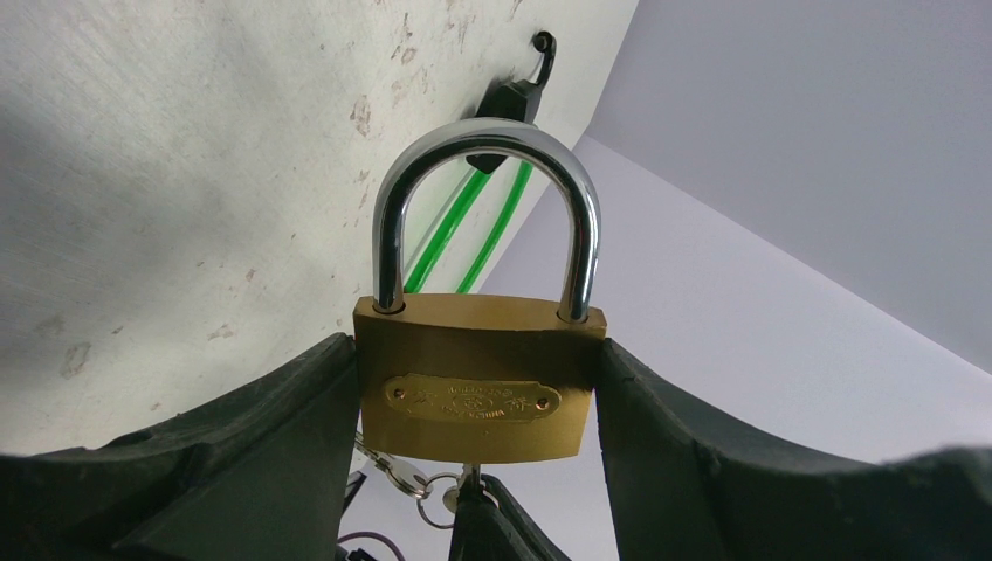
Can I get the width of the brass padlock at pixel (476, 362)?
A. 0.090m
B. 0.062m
B.
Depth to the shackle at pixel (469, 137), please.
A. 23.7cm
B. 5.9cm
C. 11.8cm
C.
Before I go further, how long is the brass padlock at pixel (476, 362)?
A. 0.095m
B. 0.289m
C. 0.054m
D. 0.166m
A.
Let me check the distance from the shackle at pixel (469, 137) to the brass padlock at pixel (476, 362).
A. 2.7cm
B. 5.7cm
B.
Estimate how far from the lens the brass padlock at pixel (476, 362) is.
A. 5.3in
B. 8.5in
A.
